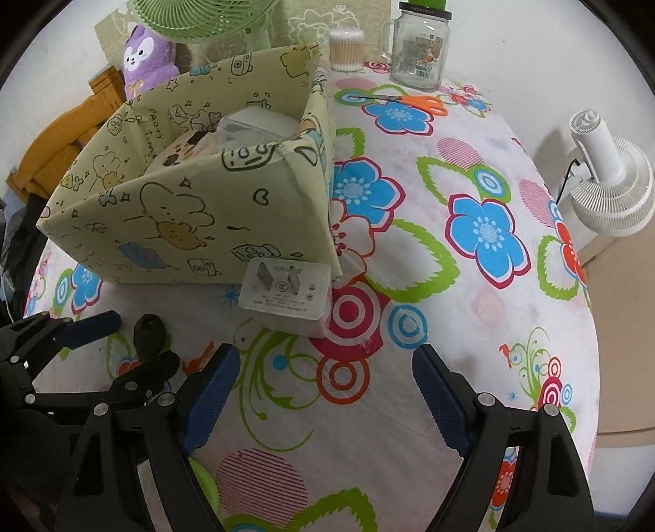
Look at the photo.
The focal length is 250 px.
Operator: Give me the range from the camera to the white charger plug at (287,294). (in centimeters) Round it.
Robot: 11 cm.
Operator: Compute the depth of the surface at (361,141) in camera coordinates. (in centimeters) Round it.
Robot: Close to 22 cm.
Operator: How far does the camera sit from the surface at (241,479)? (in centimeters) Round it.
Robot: Close to 11 cm.
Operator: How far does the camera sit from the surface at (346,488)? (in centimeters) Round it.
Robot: The surface at (346,488) sits about 11 cm away.
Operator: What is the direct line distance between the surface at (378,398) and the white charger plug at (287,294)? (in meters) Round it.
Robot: Estimated: 0.08 m.
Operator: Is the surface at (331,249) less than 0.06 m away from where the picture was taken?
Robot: no
